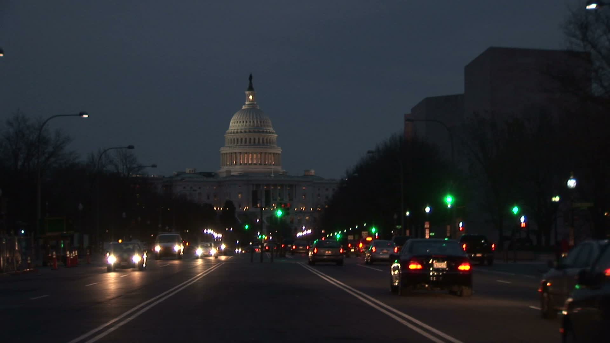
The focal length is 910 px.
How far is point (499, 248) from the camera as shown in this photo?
7238 cm

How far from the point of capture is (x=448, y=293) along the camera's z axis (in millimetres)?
24750

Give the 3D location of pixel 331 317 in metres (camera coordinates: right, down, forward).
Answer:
(0.50, 2.80, 17.41)

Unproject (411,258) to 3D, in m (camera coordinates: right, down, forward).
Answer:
(2.64, 2.14, 22.36)

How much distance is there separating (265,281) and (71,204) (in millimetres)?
51647

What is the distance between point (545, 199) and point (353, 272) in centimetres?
3151

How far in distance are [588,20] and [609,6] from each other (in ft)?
3.45

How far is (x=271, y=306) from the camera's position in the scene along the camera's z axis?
20250mm

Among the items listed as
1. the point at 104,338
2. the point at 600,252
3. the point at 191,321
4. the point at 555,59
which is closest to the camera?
the point at 600,252

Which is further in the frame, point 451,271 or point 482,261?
point 482,261

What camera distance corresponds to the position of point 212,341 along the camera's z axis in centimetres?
1333

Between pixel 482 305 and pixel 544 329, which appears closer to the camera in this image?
pixel 544 329

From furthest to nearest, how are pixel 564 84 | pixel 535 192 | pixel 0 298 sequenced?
pixel 535 192 > pixel 564 84 > pixel 0 298

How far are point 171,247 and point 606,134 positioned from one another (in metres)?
38.3

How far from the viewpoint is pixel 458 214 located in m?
75.1

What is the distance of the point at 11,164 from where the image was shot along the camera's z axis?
6825 cm

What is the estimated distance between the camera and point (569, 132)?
141ft

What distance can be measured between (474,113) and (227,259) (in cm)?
2511

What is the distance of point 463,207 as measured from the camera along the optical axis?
2240 inches

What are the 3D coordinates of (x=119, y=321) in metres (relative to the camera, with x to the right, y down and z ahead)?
(-3.39, 2.74, 16.59)

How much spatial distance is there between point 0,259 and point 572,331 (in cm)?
3646

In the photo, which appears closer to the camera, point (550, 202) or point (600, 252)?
point (600, 252)

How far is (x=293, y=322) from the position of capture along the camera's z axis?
644 inches
